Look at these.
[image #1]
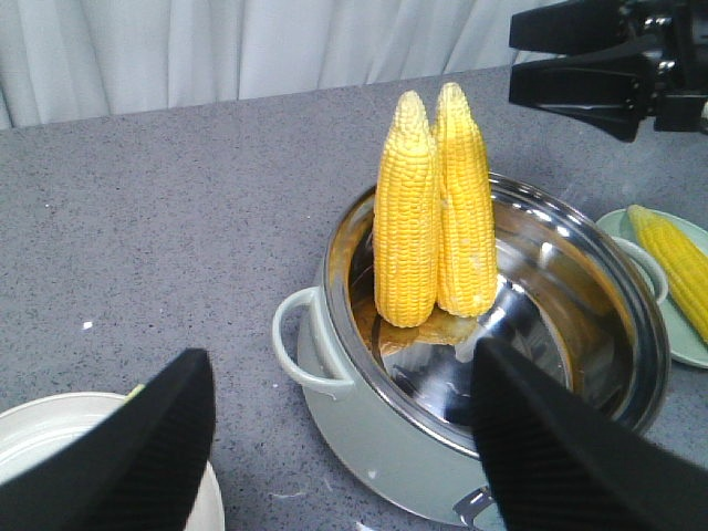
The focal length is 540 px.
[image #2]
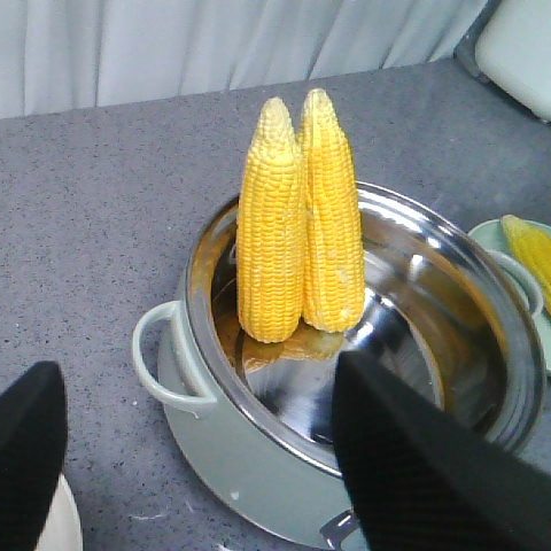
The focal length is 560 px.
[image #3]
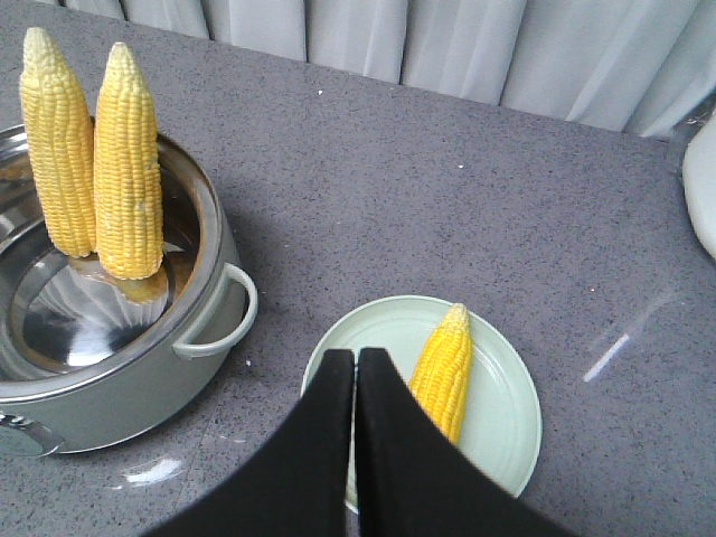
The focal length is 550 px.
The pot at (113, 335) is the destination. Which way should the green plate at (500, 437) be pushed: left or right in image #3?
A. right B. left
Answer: B
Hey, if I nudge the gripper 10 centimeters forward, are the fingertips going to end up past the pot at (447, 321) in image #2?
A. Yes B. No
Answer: B
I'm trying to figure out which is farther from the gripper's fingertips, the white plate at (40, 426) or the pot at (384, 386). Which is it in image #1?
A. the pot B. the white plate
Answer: B
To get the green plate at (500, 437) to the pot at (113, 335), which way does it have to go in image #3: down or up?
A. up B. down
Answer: A
